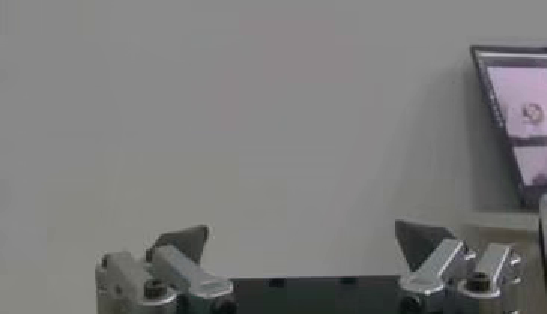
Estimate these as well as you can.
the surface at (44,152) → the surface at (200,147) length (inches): 7.7
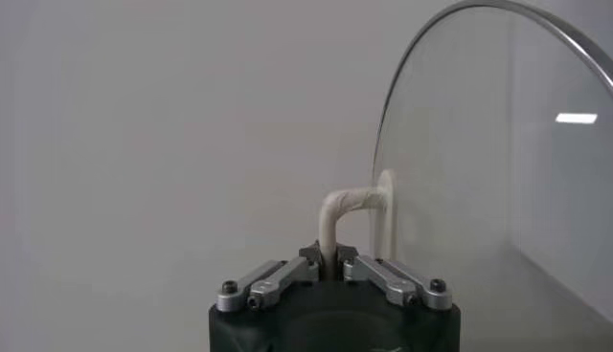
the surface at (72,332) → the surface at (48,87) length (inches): 18.5
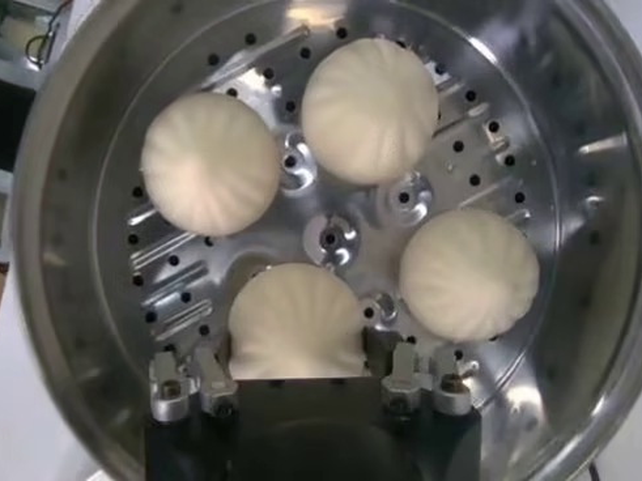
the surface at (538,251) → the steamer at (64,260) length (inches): 10.2
